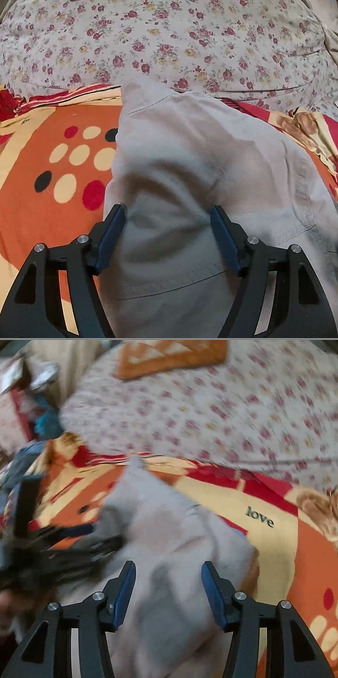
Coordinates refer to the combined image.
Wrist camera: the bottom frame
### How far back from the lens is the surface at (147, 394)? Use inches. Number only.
17.3

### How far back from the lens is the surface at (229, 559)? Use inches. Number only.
5.2

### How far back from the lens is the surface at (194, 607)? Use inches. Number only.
4.0

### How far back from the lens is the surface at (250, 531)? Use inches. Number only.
9.1

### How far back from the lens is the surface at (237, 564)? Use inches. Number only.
5.1

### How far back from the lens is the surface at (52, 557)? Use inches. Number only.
4.6

